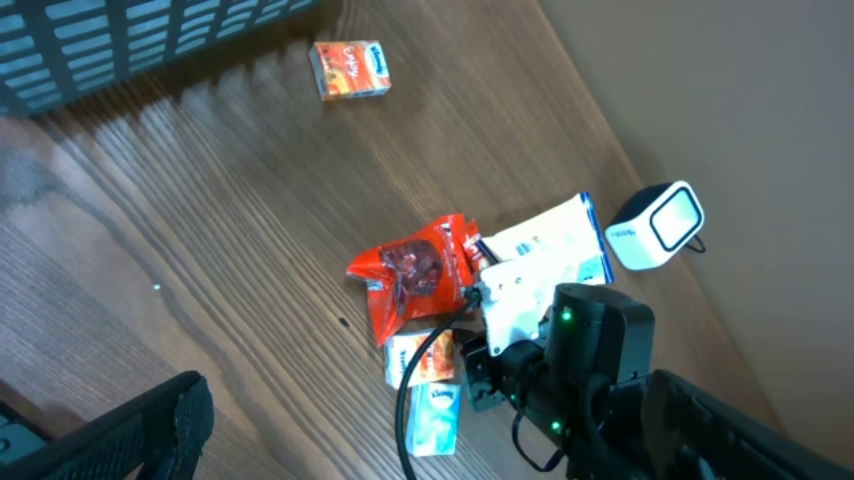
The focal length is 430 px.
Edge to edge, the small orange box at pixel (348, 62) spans 3.0 in.
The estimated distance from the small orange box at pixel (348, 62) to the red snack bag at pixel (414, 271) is 8.7 in.
